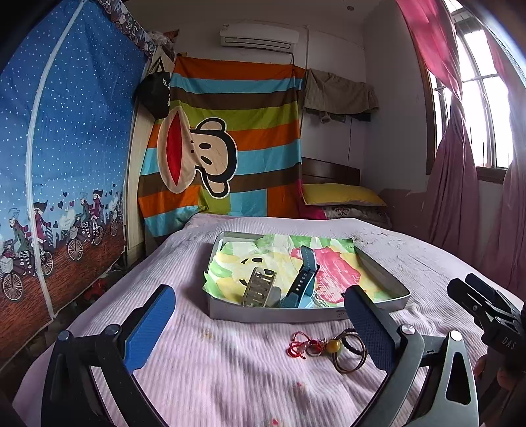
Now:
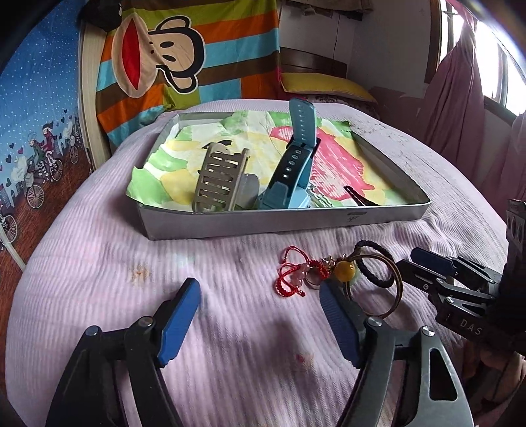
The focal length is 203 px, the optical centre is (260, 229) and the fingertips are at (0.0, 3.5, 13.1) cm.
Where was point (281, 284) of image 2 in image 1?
[291, 351]
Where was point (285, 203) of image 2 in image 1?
[296, 305]
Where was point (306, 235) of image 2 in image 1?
[310, 325]
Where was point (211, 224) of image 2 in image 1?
[251, 314]
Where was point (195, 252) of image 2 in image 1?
[240, 329]
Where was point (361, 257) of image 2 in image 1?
[345, 337]
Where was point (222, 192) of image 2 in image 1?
[259, 296]
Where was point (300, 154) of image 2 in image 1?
[307, 275]
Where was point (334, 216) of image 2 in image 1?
[329, 313]
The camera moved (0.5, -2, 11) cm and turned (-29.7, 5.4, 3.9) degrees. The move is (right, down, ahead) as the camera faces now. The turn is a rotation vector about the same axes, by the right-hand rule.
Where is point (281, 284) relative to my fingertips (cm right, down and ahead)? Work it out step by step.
In image 1: (291, 351)
Lens distortion: too large to triangulate
Depth by eye ≈ 14.4 cm
Right of the camera ≈ 1.6 cm
Down from the camera ≈ 4.1 cm
From the fingertips = (right, down, depth) - fingertips = (1.6, 4.1, 14.4) - (0.0, 3.5, 13.1) = (1.6, 0.6, 1.3) cm
Between the fingers? maybe
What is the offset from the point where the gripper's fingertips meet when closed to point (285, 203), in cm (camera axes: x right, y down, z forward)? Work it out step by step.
In image 1: (296, 305)
Lens distortion: small
With the camera's turn undone = (296, 305) rotated by (29.7, -5.4, -3.9) degrees = (276, 194)
Shift in x = 276 - 285 = -9 px, too small to triangulate
Depth by eye ≈ 15.8 cm
Right of the camera = (x - centre x) × depth / focal length = (285 - 260) × 15.8 / 203 = 1.9 cm
Down from the camera = (y - centre y) × depth / focal length = (203 - 229) × 15.8 / 203 = -2.0 cm
From the fingertips = (right, down, depth) - fingertips = (1.9, -2.0, 15.8) - (0.0, 3.5, 13.1) = (1.9, -5.5, 2.7) cm
Between the fingers? no
